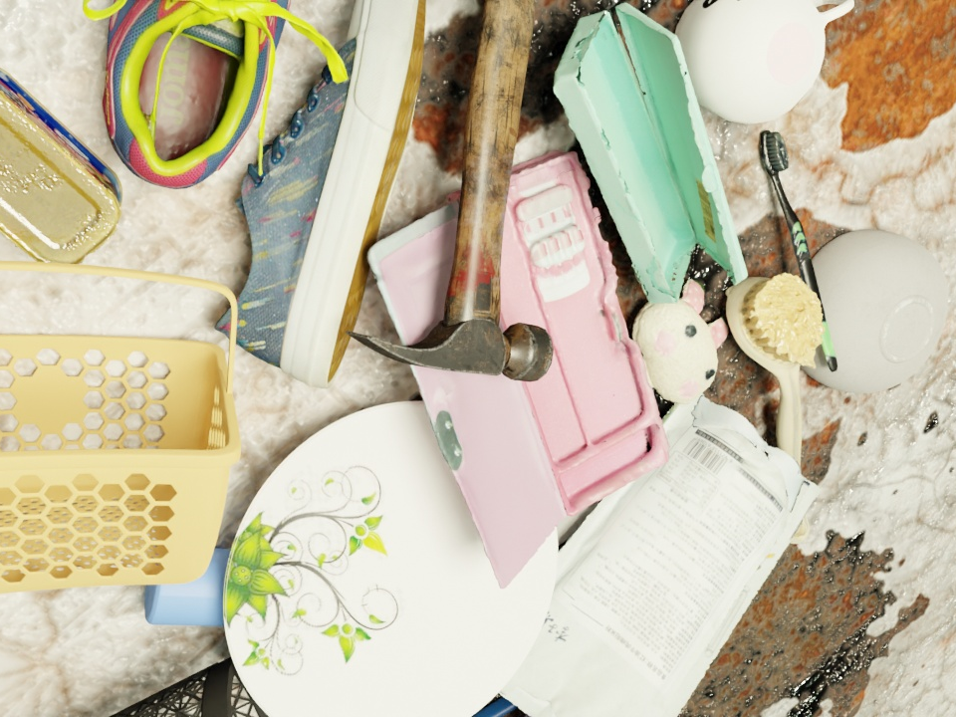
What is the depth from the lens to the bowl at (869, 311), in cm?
72.2
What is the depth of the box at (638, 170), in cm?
56.1
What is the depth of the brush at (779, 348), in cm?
72.6
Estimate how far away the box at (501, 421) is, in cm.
58.4
